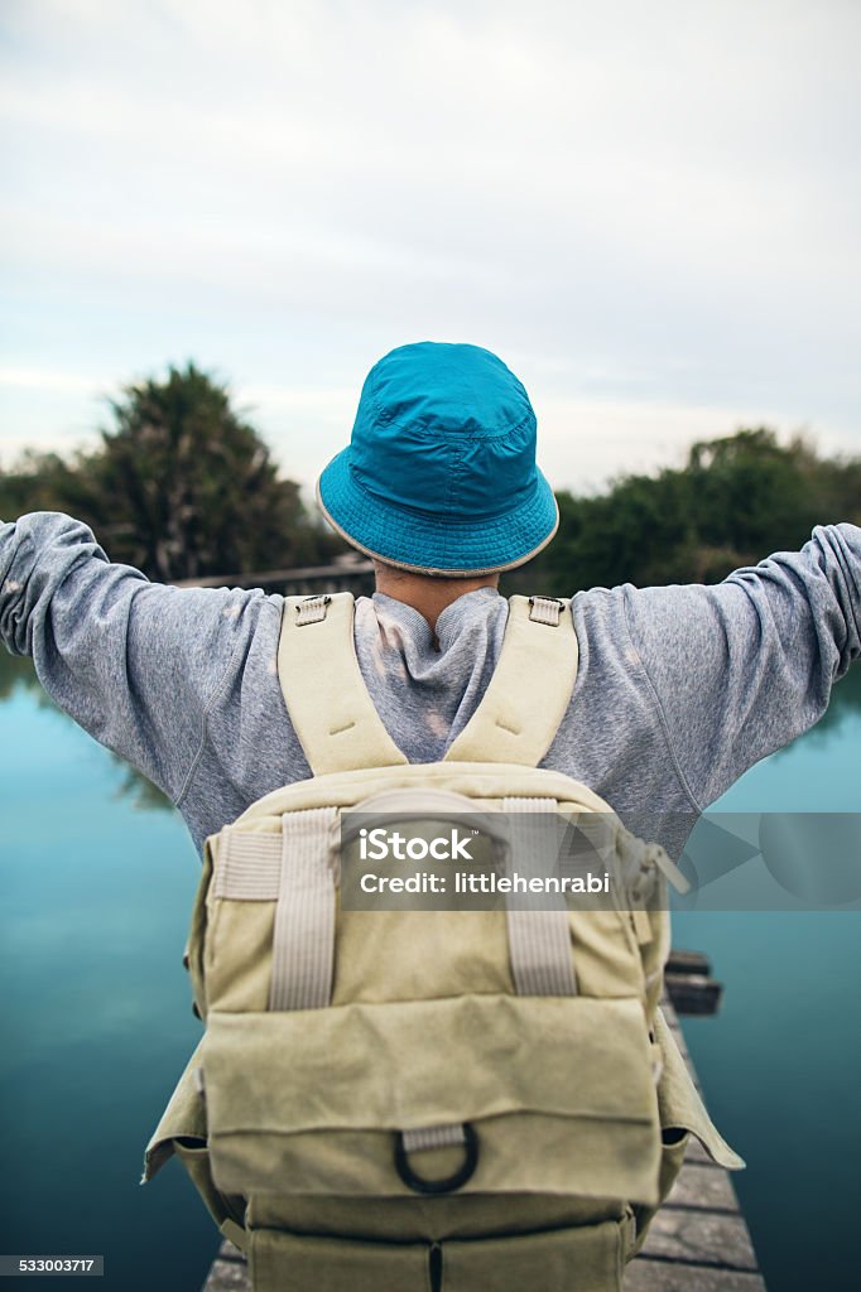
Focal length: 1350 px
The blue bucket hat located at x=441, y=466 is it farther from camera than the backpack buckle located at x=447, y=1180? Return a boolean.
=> true
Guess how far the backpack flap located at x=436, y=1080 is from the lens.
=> 119.1 centimetres
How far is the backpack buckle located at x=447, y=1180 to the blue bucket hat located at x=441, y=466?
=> 71.7 centimetres
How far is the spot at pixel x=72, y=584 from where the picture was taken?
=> 151.2 centimetres
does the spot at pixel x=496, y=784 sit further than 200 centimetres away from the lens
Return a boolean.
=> false
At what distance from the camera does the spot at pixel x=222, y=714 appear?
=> 143.7 centimetres
